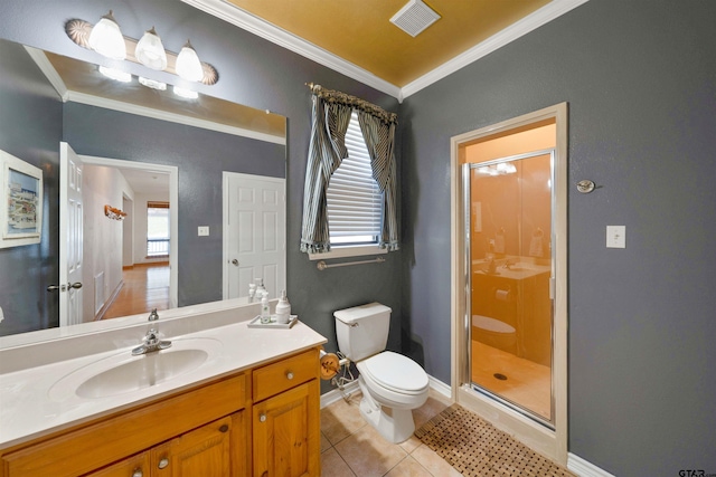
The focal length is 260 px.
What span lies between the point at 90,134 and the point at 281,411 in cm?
149

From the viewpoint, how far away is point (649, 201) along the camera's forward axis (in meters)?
1.22

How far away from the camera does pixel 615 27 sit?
4.27 ft

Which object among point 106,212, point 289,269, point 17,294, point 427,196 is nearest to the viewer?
point 17,294

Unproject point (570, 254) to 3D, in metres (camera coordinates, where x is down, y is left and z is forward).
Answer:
(0.09, -1.18, 1.46)

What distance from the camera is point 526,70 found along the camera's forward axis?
1.61 meters

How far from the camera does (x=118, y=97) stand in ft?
4.00

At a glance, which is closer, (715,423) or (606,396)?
(715,423)

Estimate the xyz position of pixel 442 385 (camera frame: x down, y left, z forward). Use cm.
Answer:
(119, -68, 211)

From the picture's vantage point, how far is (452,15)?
1562 millimetres

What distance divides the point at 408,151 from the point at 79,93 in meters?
2.04

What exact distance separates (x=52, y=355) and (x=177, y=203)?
0.79 meters

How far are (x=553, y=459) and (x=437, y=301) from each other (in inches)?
42.9

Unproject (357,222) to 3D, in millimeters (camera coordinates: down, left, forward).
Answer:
(-128, 5, 2139)

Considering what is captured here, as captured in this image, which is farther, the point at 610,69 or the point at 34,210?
the point at 610,69

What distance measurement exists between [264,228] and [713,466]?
2.38 meters

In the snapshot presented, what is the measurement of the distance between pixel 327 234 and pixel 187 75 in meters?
1.15

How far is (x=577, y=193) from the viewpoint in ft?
4.66

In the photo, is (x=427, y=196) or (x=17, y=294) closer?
(x=17, y=294)

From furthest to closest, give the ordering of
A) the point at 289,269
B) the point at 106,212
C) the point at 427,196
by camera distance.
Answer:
the point at 427,196
the point at 289,269
the point at 106,212

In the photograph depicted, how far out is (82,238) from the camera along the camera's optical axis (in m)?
1.18

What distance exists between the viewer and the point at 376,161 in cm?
210

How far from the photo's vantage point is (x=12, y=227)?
100cm
